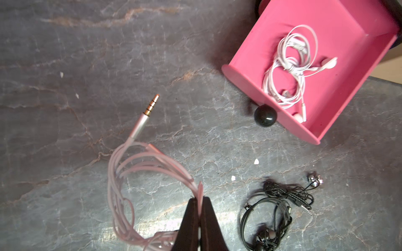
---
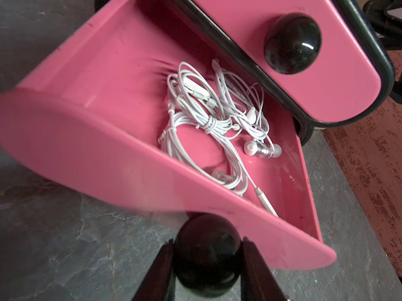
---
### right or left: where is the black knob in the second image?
right

